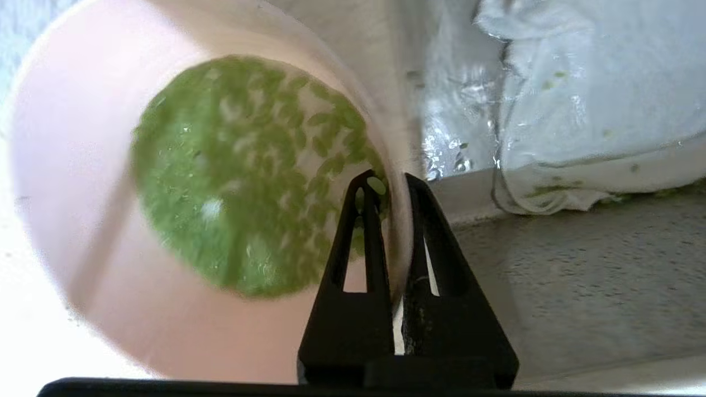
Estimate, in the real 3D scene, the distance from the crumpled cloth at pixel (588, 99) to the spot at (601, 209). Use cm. 11.4 cm
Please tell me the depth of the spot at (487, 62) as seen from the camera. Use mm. 354 mm from the camera.
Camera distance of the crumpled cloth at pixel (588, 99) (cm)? 35.9 cm from the camera.
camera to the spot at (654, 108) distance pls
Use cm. Looks like 37.1 cm.
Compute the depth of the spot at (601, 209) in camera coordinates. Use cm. Roughly 37.0 cm.
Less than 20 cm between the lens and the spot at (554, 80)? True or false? False.
